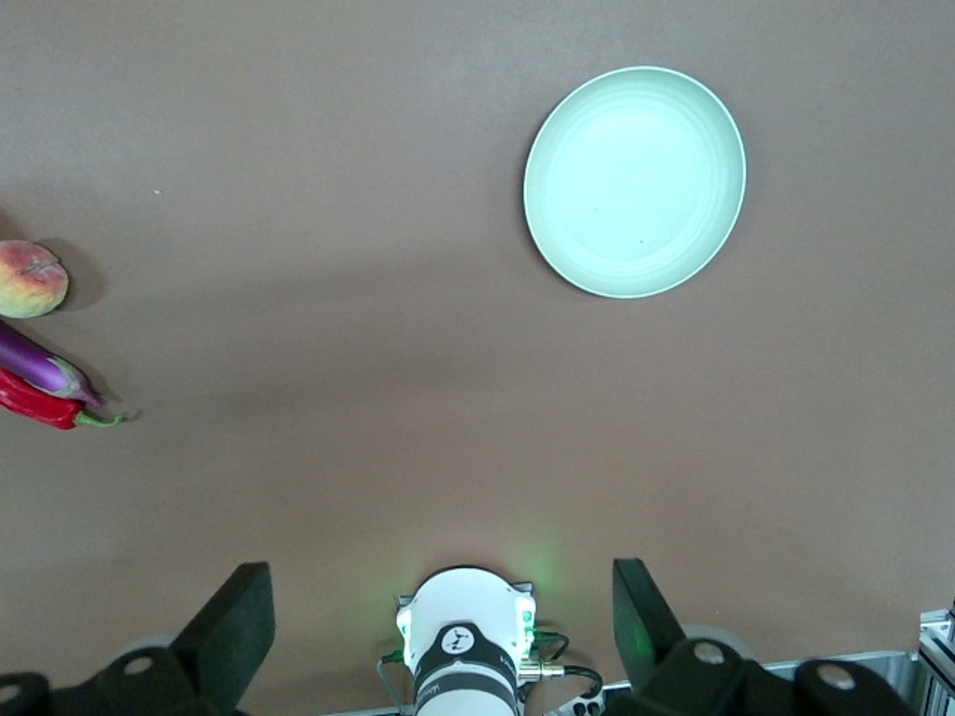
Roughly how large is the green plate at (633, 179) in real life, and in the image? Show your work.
Physical size ≈ 22.6 cm
Edges: (550, 266), (719, 97)
Size in the image = √((719 − 550)² + (266 − 97)²) = 239 px
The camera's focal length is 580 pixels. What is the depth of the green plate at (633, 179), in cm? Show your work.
Depth = focal length × physical size ÷ size in the image = 580 × 22.6 ÷ 239 = 54.8 cm
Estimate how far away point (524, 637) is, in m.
0.74
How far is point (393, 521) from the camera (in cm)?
73.2
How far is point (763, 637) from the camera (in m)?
0.81
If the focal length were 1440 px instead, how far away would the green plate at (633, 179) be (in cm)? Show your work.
Depth = focal length × physical size ÷ size in the image = 1440 × 22.6 ÷ 239 = 136.2 cm
